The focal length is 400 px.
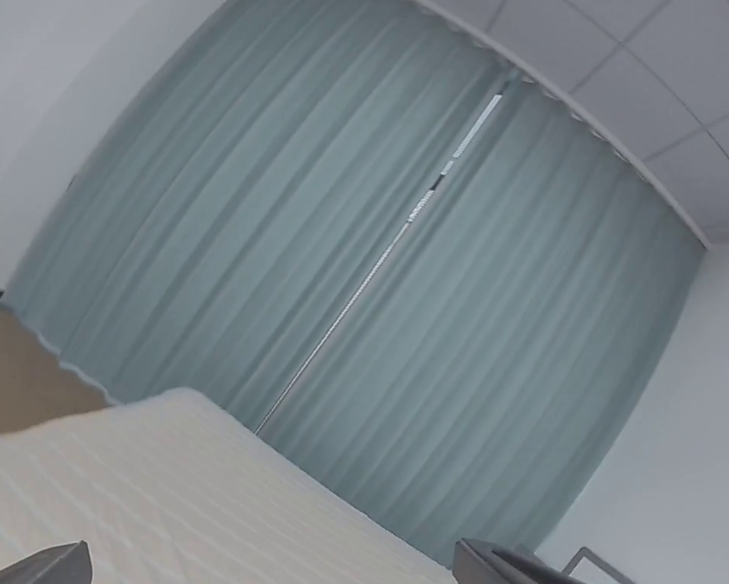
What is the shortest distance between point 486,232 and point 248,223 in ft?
3.990

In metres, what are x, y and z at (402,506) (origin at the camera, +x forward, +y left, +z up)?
(1.842, -0.229, -1.061)

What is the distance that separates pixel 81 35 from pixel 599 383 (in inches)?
127.45

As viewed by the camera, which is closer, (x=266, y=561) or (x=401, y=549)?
(x=266, y=561)

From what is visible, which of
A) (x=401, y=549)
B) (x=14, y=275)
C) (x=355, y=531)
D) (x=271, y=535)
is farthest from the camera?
(x=14, y=275)

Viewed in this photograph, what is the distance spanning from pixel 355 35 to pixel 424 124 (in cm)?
68.8

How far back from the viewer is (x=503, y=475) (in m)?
1.938

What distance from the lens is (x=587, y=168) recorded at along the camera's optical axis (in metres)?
2.269

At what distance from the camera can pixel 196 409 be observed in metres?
1.304

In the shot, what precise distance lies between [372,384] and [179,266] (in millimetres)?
1130

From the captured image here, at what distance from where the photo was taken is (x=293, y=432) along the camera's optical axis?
181.6 cm

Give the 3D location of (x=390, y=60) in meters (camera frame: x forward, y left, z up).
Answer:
(2.180, -0.190, 1.315)

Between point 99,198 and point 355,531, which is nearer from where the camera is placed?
point 355,531

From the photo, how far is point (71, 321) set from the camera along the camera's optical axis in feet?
5.689

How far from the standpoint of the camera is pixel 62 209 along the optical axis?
180.6 cm

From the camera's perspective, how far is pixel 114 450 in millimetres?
659

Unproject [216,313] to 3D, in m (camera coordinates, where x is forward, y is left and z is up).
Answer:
(1.849, 0.719, -0.093)

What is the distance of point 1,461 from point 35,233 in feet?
6.429

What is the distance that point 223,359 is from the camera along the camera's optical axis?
182.0cm

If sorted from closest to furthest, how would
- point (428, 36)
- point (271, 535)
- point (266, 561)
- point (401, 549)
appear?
1. point (266, 561)
2. point (271, 535)
3. point (401, 549)
4. point (428, 36)

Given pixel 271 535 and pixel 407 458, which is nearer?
pixel 271 535

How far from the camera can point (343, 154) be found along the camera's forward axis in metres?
2.050

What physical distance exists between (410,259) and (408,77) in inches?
41.52
